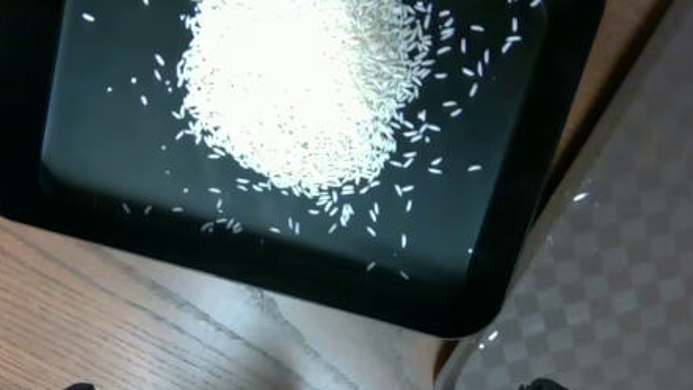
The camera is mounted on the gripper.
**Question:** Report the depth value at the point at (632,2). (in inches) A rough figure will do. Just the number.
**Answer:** 11

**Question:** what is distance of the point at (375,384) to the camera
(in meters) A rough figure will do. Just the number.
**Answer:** 0.29

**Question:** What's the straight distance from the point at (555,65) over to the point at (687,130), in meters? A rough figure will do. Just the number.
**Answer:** 0.08

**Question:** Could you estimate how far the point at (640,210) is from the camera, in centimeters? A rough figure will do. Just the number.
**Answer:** 28

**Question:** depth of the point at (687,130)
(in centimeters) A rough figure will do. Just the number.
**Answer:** 27

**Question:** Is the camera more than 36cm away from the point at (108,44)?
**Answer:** No

